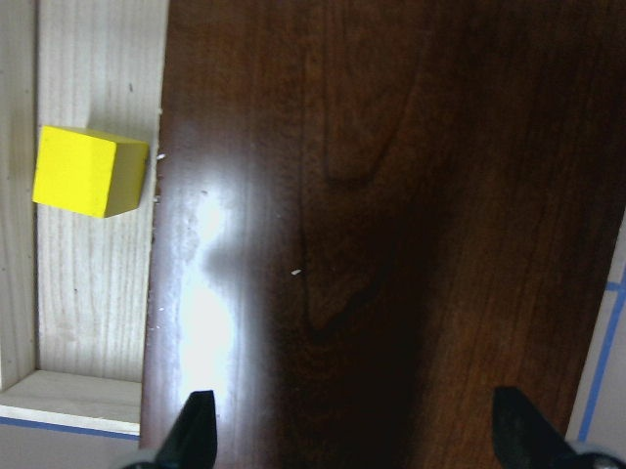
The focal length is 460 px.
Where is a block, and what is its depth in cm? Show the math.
Position in the image: (90, 170)
Opposite edges: (81, 213), (96, 131)
Size in pixels = √((96 - 81)² + (213 - 131)²) = 83 px
Physical size ≈ 5.5 cm
Distance from the camera = focal length · physical size / size in pixels = 460 · 5.5 / 83 = 30.5 cm
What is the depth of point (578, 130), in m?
0.243
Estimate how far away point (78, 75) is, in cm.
32.3
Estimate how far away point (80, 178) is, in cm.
29.6
